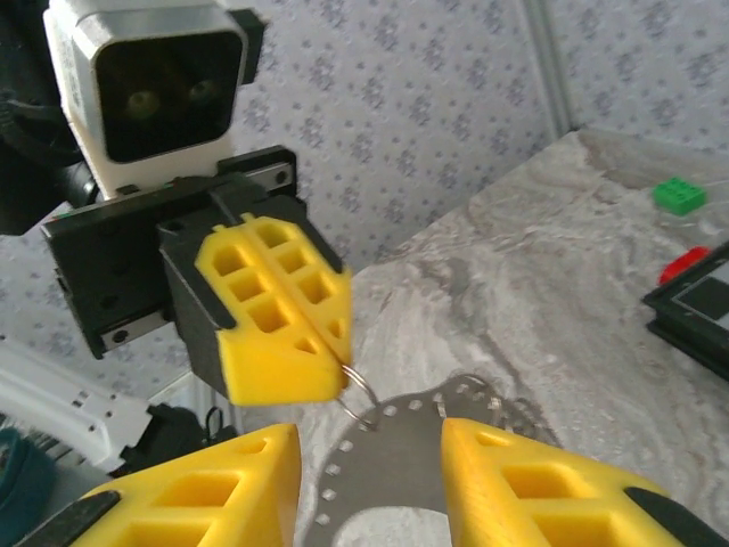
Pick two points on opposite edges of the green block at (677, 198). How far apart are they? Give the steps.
Actual span ≈ 4.1 cm
Edge pixels: (671, 212), (686, 181)
Apparent span = √((686 - 671)² + (212 - 181)²) = 34 px
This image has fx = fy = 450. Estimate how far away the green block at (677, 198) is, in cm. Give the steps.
Depth = focal length · actual span / apparent span = 450 · 4.1 / 34 = 54.3 cm
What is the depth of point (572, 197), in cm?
64.2
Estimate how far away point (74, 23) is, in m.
0.108
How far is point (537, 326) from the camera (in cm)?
50.4
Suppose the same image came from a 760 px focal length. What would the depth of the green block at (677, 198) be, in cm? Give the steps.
Depth = focal length · actual span / apparent span = 760 · 4.1 / 34 = 91.6 cm
